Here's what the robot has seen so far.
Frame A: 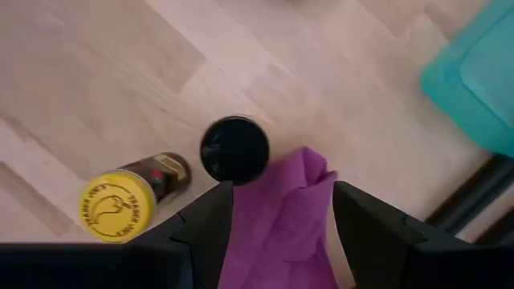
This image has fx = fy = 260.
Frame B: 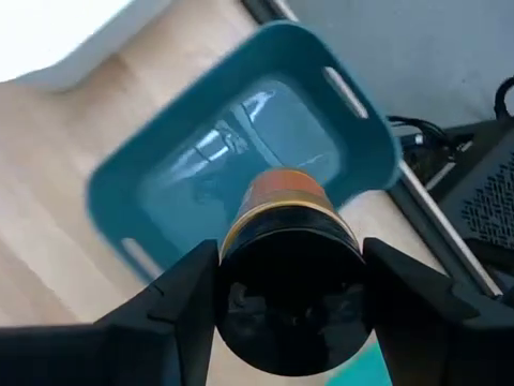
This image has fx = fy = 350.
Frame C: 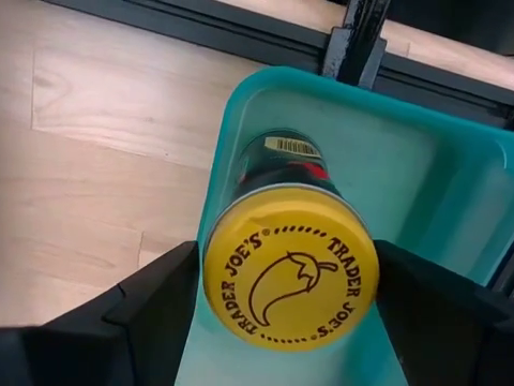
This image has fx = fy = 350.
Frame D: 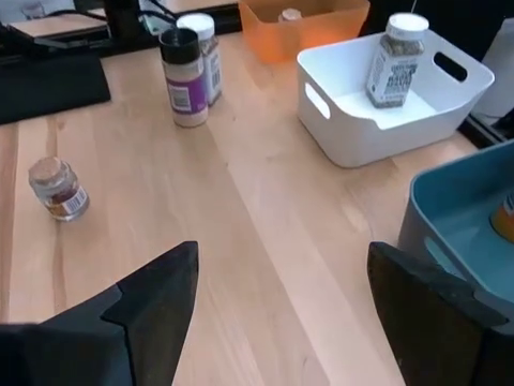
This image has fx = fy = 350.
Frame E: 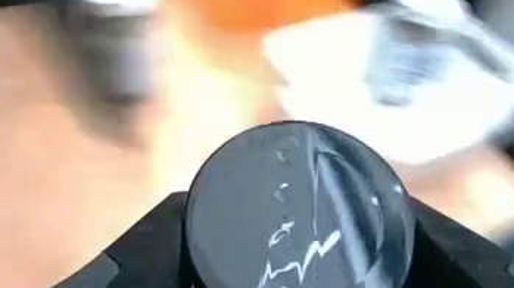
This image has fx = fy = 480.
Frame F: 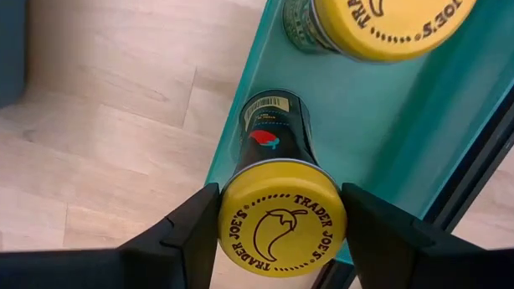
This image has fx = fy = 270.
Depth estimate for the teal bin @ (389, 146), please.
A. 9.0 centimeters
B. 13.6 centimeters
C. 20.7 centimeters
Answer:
C.
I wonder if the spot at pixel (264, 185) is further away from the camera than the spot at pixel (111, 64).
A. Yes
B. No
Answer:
B.
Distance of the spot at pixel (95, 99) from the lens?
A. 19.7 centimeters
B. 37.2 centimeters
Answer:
A.
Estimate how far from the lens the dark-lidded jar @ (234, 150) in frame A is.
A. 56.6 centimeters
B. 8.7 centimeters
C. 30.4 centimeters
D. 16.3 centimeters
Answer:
D.
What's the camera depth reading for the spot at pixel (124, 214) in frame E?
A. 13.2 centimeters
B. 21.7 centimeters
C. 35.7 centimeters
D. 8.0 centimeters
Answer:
C.
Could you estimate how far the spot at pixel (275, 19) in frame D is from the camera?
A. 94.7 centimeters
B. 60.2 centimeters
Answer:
B.
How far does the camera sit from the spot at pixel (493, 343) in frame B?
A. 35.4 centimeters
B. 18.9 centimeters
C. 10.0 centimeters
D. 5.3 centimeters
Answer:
D.
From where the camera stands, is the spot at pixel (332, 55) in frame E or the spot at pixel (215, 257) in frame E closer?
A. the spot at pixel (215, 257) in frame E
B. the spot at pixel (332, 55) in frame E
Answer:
A.
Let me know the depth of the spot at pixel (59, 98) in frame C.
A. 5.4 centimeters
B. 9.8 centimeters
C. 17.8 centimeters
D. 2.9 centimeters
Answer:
C.
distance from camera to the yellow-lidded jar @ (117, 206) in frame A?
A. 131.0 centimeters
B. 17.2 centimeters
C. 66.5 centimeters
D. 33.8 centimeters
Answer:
B.
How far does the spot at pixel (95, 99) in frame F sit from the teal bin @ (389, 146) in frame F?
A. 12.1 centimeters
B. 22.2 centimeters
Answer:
B.
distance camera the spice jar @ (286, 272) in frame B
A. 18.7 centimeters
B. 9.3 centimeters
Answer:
B.
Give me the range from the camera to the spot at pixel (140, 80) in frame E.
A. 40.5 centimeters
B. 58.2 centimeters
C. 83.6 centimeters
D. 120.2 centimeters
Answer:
A.
